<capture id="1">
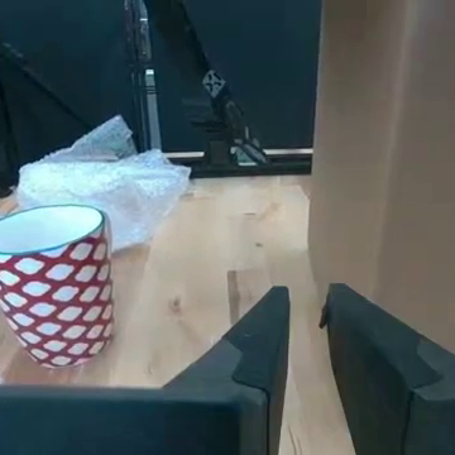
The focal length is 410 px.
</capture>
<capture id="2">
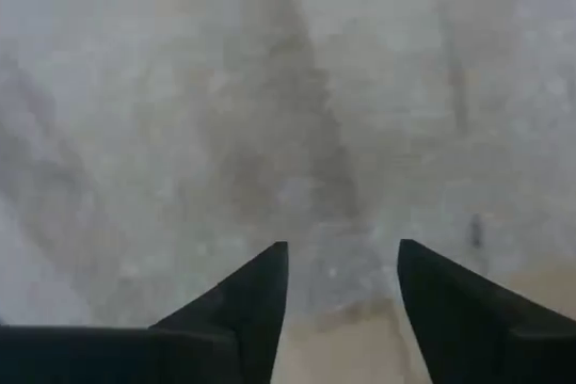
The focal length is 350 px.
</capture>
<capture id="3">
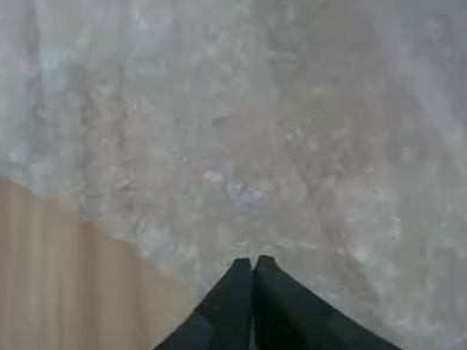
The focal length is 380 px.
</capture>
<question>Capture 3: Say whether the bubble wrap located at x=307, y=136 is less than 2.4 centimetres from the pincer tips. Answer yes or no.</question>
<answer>no</answer>
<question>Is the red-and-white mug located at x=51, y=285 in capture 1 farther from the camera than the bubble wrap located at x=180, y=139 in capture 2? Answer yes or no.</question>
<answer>yes</answer>
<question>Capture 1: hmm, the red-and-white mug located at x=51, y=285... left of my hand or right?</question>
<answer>left</answer>
